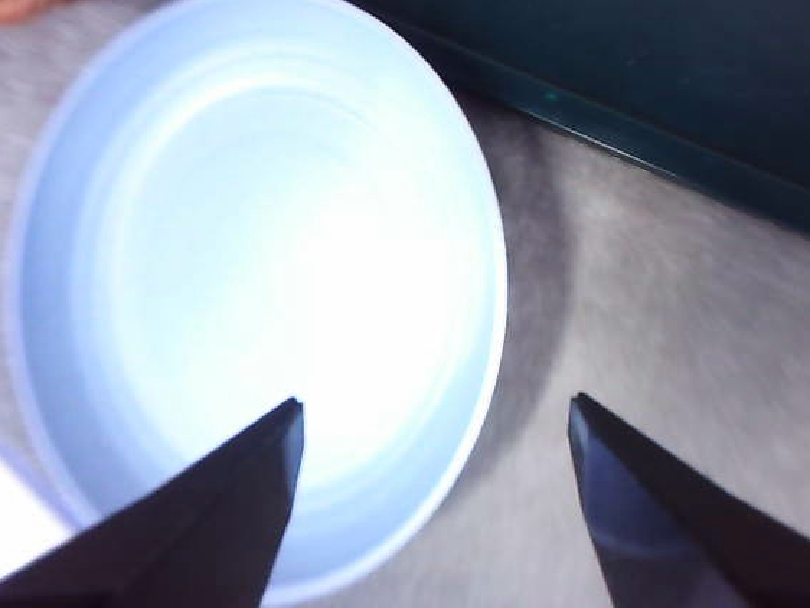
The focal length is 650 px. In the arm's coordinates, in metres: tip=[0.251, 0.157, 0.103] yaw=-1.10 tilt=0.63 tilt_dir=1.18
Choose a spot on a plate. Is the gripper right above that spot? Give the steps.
Plate: at (91, 176)
Going straight down, the gripper lands at: (550, 381)
Error right in the image ≈ -0.177 m
Error up in the image ≈ 0.072 m
Image right, in the arm's axes = (cos(yaw), sin(yaw)) = (cos(-1.10), sin(-1.10)) = (0.454, -0.891)
Image up, in the arm's axes = (-sin(yaw), cos(yaw)) = (0.891, 0.454)
Move = error right × image right + error up × image up = -0.177 × (0.454, -0.891) + 0.072 × (0.891, 0.454) = (-0.016, 0.190) m
New position = tip + move = (0.251, 0.157) + (-0.016, 0.190) = (0.235, 0.347) m
Distance to move = √((-0.016)² + 0.190²) = 0.191 m
Lined up (within 0.02 m)? 0.191 ≥ 0.02, so no
